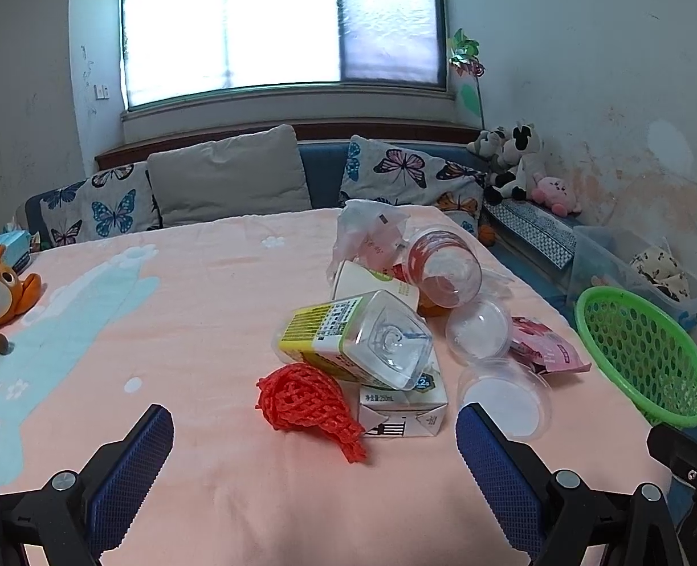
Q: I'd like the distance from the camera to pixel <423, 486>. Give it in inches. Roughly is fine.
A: That's 8 inches.
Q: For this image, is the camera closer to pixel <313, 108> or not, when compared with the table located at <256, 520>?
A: No
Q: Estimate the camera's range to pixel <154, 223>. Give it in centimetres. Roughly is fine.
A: It's about 123 centimetres away.
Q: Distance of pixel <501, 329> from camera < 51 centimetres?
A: Yes
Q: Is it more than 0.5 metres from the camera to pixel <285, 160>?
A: Yes
